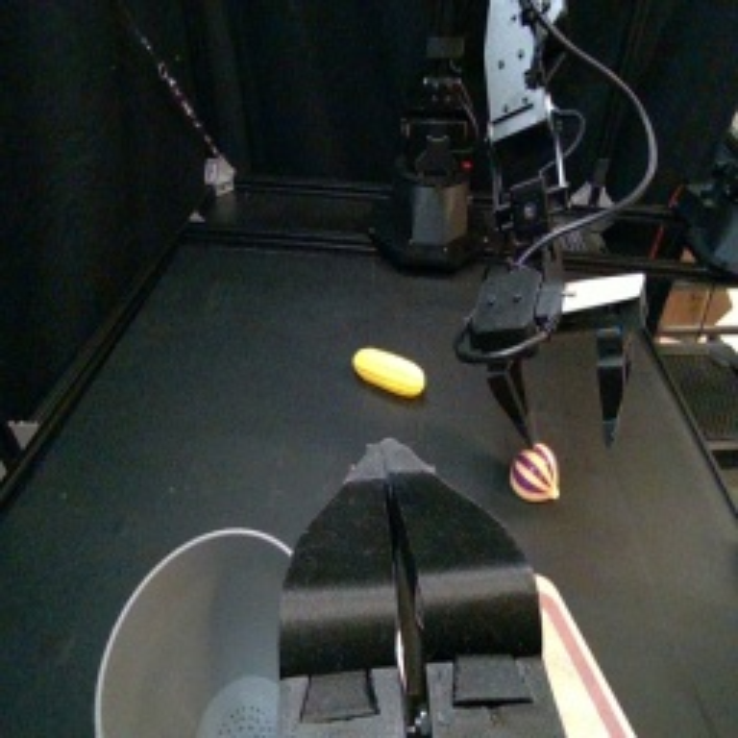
the yellow toy at pixel column 393, row 370 distance from lens: 54.4 cm
the surface at column 174, row 425 camera range: 52.7 cm
distance from the surface at column 174, row 425 to the yellow toy at pixel column 393, row 370: 26.3 cm
viewer distance to the surface at column 255, row 134: 95.5 cm
